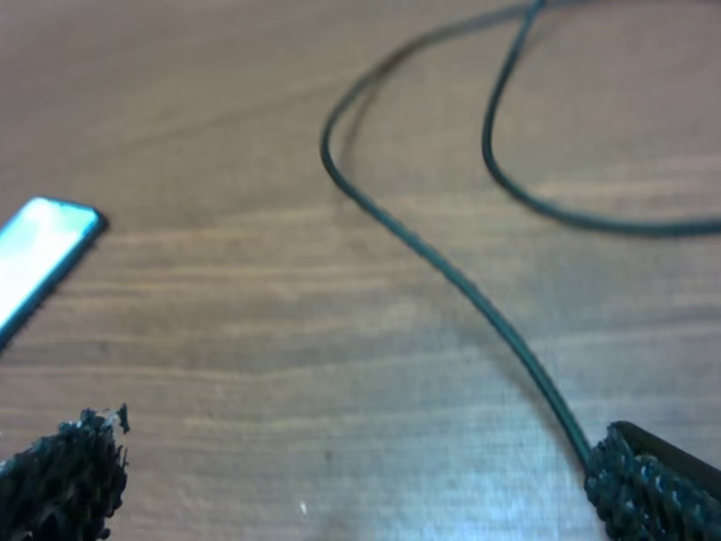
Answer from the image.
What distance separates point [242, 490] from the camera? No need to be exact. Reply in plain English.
Looks like 0.18m.
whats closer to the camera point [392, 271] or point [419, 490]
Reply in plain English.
The closer one is point [419, 490].
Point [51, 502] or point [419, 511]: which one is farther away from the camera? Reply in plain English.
Point [419, 511] is more distant.
